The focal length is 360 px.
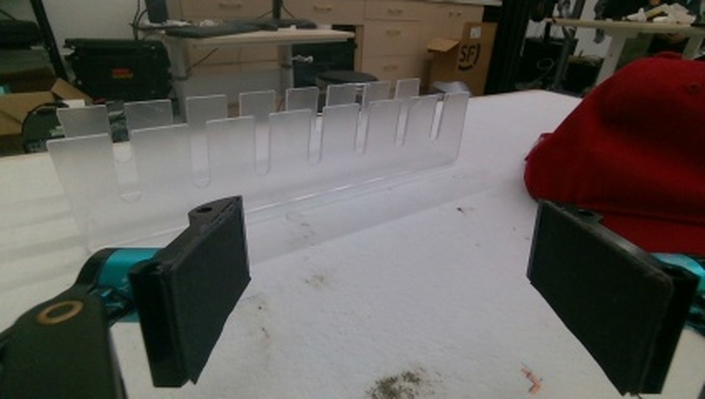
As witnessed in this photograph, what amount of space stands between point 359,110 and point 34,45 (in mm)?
2891

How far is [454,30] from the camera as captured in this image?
3071 millimetres

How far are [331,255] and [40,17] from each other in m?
2.966

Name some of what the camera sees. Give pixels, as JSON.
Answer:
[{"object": "clear slotted acrylic rack", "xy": [266, 157]}]

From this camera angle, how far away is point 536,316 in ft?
0.585

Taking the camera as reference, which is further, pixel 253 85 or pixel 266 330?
pixel 253 85

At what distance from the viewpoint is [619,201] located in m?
0.247

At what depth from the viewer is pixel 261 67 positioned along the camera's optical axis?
7.116 ft

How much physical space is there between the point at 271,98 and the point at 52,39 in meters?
2.794

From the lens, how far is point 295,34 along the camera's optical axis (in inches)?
61.31

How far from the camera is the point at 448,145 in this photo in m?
0.334

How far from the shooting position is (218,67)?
2.118 metres

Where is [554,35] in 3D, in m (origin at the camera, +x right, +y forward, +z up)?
(1.882, 3.339, 1.529)

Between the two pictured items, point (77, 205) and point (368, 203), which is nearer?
point (77, 205)

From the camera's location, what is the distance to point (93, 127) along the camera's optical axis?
232 mm

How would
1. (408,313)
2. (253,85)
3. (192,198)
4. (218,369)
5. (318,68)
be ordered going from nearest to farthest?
(218,369) < (408,313) < (192,198) < (253,85) < (318,68)

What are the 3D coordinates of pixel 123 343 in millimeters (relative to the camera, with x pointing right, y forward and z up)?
(-97, 152, -61)

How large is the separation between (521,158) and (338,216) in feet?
0.720
